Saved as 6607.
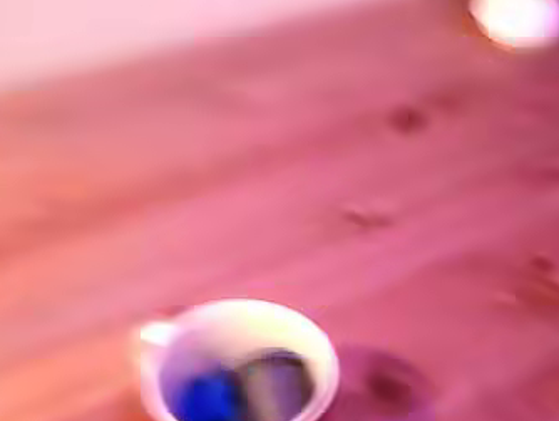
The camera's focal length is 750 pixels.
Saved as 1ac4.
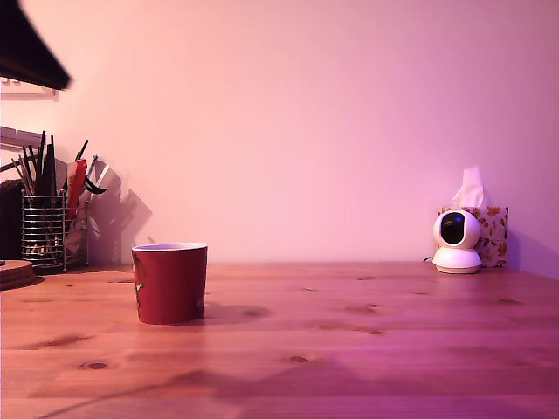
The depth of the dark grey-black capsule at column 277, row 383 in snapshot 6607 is 0.35 m.
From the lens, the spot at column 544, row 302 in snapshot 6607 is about 0.46 m away.
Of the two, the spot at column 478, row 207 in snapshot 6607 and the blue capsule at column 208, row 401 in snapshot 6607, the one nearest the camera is the blue capsule at column 208, row 401 in snapshot 6607.
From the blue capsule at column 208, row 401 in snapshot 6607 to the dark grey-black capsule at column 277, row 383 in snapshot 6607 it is 0.03 m.
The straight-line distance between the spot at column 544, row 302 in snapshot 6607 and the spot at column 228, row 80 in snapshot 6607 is 0.36 m.
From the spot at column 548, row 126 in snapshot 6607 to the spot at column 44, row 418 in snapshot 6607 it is 0.45 m.
